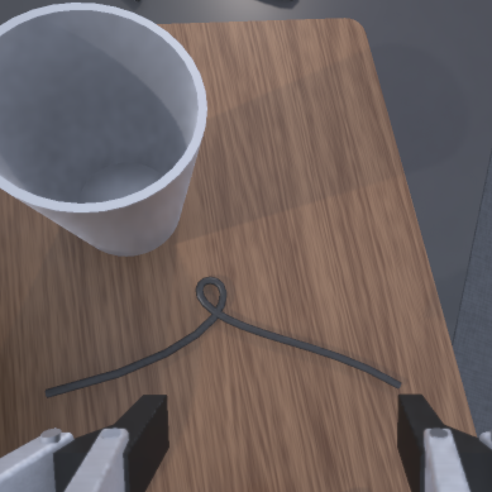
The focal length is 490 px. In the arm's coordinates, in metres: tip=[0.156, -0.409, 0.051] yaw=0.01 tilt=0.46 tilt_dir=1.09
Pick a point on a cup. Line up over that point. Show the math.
Cup: at (86, 120)
Spot straight below the gripper: (248, 404)
Offset right in the image ≈ -0.083 m
Offset up in the image ≈ 0.126 m
Image right, in the arm's axes = (cos(yaw), sin(yaw)) = (cos(0.01), sin(0.01)) = (1.000, 0.010)
Image up, in the arm's axes = (-sin(yaw), cos(yaw)) = (-0.010, 1.000)
Move = offset right · image right + offset up · image up = -0.083 · (1.000, 0.010) + 0.126 · (-0.010, 1.000) = (-0.084, 0.125) m
Goal = tip + move = (0.156, -0.409) + (-0.084, 0.125) = (0.072, -0.284) m
Distance to move = √((-0.084)² + 0.125²) = 0.151 m
Lined up before the move (within 0.02 m)? 0.151 ≥ 0.02, so no
